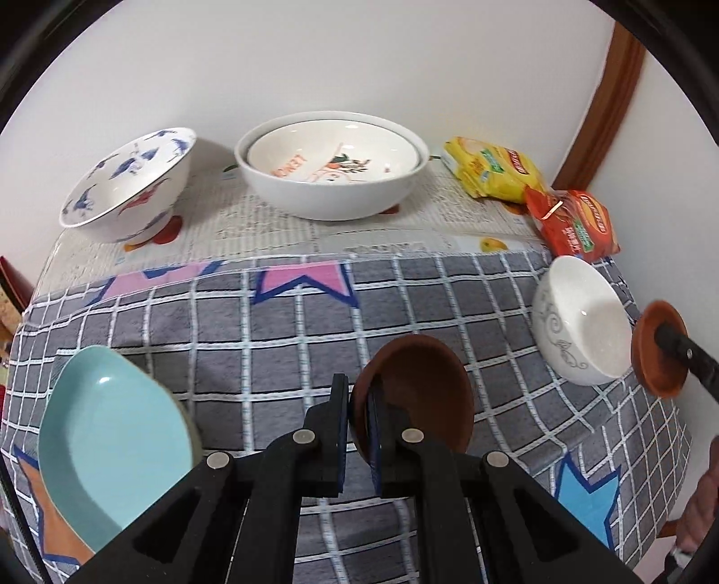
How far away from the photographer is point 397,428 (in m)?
0.083

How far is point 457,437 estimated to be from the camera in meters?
0.123

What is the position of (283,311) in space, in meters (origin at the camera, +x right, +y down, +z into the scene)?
(-0.054, -0.001, 0.206)

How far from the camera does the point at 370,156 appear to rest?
12.09 inches

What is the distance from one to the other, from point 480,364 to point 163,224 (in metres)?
0.350

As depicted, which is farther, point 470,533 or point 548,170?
point 548,170

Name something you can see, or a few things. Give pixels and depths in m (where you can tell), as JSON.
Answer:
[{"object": "teal plate", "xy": [112, 444]}, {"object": "checked cloth", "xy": [269, 324], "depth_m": 0.200}, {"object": "dark brown saucer", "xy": [422, 395], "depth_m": 0.137}]

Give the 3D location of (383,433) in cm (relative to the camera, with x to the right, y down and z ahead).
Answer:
(0.9, 3.8, 8.2)

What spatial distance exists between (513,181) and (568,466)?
0.341 m

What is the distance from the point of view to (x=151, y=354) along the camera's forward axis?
0.565 feet

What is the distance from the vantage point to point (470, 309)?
224 millimetres

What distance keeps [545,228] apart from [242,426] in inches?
14.36

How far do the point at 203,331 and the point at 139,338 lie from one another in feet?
0.186

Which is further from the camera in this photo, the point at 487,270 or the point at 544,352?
the point at 487,270

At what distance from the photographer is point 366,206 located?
22.9 cm

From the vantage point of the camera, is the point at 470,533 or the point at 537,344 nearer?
the point at 470,533

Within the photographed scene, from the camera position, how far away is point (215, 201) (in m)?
0.278

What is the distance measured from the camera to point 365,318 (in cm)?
21.1
